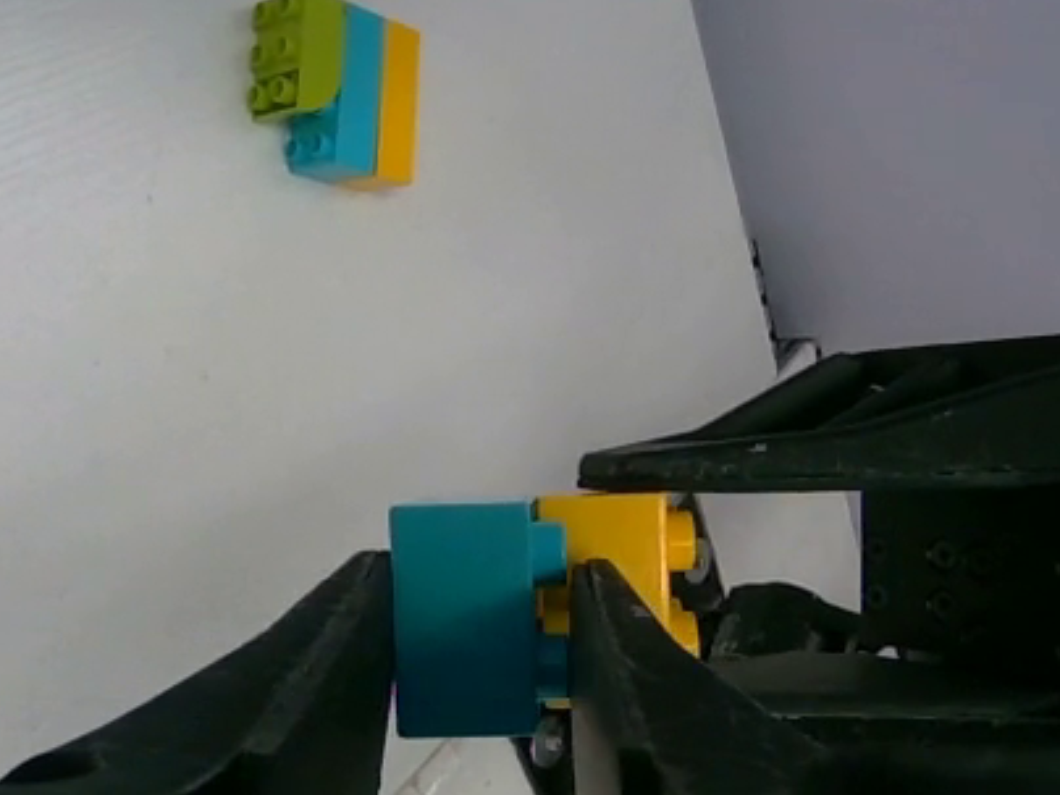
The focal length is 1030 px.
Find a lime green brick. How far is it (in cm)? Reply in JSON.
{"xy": [300, 22], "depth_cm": 37.8}
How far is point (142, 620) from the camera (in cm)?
37.9
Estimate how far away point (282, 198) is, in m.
0.411
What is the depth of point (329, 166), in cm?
39.9
